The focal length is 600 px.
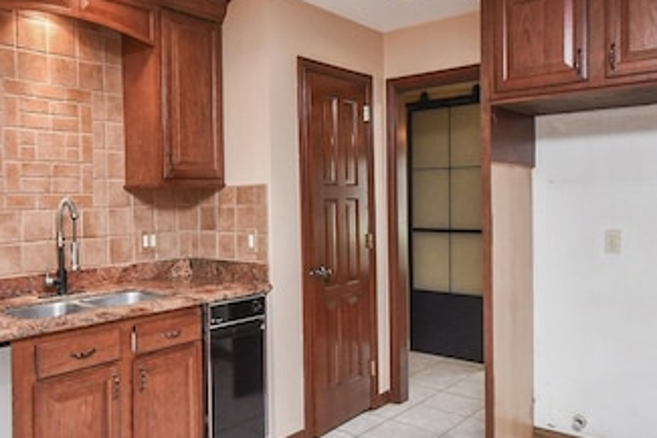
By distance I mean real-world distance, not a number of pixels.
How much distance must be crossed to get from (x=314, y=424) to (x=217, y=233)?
123cm

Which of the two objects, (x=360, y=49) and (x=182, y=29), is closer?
(x=182, y=29)

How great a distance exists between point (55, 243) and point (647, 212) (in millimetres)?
2983

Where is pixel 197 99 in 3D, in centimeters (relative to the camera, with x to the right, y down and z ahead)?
(-72, -66, 322)

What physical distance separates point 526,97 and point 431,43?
1142 millimetres

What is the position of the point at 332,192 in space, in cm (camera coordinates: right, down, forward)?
(1, -16, 362)

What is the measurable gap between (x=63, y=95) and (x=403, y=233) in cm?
230

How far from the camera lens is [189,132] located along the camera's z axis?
318 centimetres

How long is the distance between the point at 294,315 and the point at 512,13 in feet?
6.24

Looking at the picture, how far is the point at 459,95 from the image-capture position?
514cm

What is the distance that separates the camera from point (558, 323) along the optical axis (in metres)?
3.47

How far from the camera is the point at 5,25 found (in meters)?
2.71

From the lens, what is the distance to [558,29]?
2738 mm

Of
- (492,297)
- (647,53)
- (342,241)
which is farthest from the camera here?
(342,241)

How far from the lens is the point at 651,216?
10.3ft

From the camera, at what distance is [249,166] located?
3.26 meters

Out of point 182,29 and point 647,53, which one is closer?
point 647,53

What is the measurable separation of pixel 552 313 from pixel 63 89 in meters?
2.90

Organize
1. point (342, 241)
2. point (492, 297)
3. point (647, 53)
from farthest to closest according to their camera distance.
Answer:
point (342, 241) > point (492, 297) > point (647, 53)

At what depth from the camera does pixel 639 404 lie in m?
3.24

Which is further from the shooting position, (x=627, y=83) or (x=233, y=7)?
(x=233, y=7)

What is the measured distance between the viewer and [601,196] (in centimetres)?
329

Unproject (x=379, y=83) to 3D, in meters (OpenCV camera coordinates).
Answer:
(0.33, -0.91, 4.00)
